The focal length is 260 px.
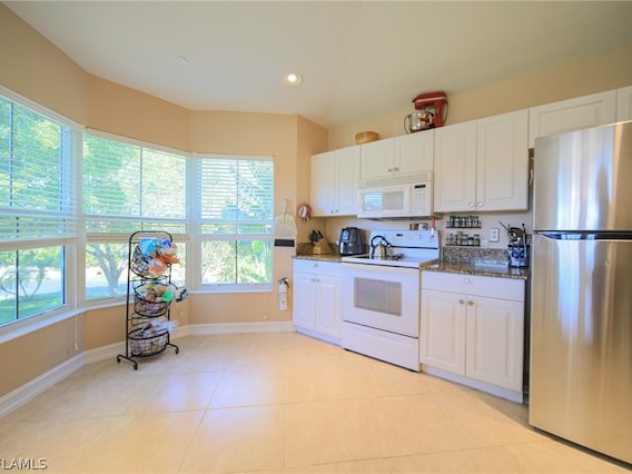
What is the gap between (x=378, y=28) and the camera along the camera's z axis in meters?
2.00

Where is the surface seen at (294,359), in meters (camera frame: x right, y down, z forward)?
(-0.20, 1.19, 2.52)

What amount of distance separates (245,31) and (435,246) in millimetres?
2568

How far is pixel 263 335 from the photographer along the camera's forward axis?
314 centimetres

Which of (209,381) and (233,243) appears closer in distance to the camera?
(209,381)

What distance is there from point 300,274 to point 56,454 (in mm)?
2215

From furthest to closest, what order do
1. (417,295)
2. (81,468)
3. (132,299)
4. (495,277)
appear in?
(132,299) > (417,295) > (495,277) > (81,468)

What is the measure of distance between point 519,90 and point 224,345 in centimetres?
381

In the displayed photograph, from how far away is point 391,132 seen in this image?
10.1 ft

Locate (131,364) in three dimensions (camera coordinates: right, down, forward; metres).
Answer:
(-1.69, 1.18, 2.46)

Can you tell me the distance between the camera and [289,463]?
1.37 m

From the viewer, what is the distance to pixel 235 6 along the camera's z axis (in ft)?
5.93

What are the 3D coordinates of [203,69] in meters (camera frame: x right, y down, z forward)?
(-1.03, -1.54, 2.43)

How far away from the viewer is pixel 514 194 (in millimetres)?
2081

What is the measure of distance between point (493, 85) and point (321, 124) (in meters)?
1.96

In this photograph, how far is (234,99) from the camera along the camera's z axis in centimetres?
293

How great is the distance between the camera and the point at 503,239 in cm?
236

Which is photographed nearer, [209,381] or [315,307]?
[209,381]

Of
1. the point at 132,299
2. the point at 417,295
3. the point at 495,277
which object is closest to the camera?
the point at 495,277

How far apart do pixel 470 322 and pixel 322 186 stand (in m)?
2.19

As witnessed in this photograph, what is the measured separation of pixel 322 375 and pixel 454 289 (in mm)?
1320

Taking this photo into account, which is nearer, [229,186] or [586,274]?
[586,274]

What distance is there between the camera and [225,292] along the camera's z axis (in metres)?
3.20
